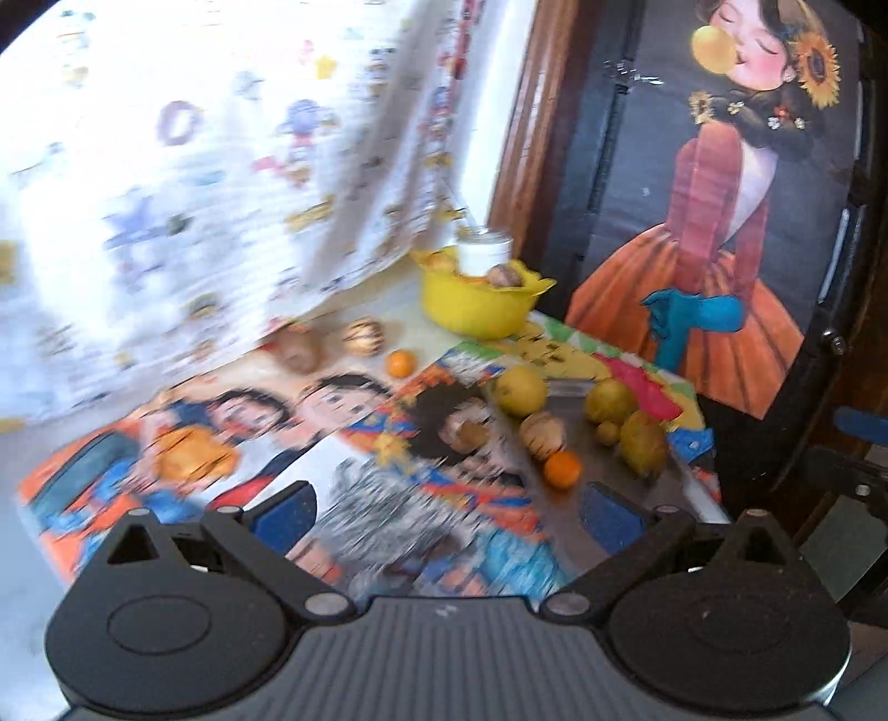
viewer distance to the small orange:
345 millimeters
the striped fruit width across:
50 millimeters
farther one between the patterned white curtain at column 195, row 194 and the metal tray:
The metal tray
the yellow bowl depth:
564 millimeters
